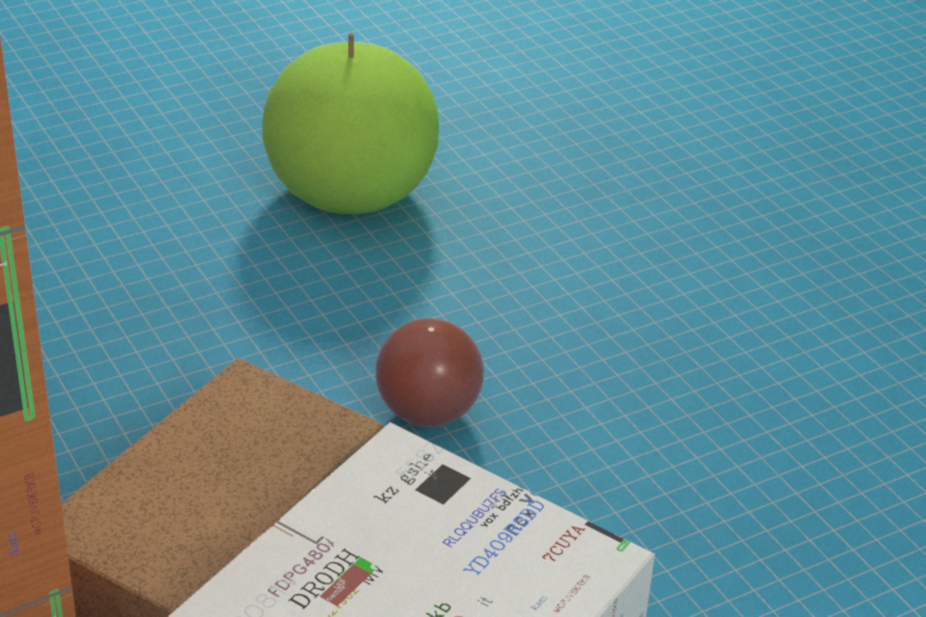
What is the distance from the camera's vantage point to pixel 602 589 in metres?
0.530

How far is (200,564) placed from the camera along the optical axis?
0.568 meters

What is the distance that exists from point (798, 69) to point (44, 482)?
0.518 m

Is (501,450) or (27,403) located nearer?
(27,403)

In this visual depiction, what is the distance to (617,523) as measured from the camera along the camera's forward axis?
2.095 feet

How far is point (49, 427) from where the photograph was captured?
18.91 inches

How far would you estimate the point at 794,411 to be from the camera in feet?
2.265

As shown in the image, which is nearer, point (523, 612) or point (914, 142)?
point (523, 612)

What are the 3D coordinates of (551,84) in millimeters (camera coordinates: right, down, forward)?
(42, -107, 876)

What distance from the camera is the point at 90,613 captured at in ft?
1.900

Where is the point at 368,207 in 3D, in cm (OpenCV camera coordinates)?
(-3.9, -4.2, 76.2)

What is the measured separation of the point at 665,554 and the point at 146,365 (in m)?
0.212

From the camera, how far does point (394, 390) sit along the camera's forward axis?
0.654 meters

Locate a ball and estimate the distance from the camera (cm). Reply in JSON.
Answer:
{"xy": [429, 372], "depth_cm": 64.9}

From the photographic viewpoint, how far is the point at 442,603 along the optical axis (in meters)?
0.523

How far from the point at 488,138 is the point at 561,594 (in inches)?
13.67

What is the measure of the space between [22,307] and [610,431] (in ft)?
0.919
